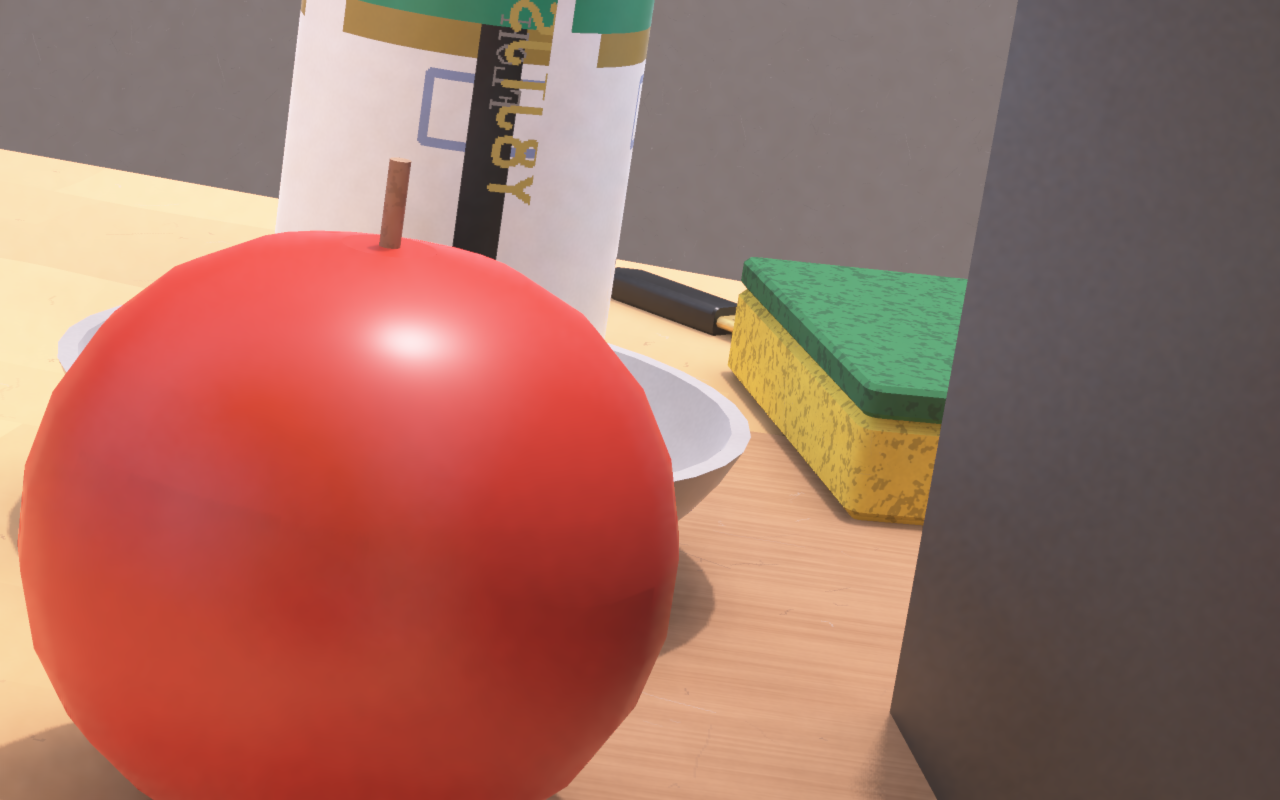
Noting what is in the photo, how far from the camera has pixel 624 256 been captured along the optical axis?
2.869 m

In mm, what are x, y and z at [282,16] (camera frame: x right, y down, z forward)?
(-347, -373, 2736)

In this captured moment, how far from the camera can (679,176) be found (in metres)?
2.857

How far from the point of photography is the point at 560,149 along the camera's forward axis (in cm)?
53.1

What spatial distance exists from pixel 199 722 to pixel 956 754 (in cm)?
11.2

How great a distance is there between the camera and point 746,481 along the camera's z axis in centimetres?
51.2

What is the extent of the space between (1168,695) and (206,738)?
4.03 inches

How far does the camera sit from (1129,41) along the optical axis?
0.331 meters

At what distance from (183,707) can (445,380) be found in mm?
45

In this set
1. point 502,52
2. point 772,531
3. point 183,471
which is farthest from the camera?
point 502,52

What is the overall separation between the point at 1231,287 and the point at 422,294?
0.088 metres

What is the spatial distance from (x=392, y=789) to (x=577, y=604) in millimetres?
28

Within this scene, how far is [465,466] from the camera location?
0.300 meters

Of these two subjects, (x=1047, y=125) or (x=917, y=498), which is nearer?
(x=1047, y=125)

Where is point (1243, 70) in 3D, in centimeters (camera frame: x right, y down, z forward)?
(6.3, -3.4, 29.2)

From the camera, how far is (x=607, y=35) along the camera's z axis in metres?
0.531

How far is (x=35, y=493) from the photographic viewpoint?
0.315 metres

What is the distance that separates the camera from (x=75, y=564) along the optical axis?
1.006 ft

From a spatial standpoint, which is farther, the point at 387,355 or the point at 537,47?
the point at 537,47

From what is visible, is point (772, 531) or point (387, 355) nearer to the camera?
point (387, 355)

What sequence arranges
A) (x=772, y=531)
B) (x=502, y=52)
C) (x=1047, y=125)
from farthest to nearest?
(x=502, y=52) → (x=772, y=531) → (x=1047, y=125)

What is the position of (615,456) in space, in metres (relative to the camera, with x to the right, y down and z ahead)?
(-0.003, 0.006, 0.314)

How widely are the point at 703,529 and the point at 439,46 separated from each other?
10.8 centimetres
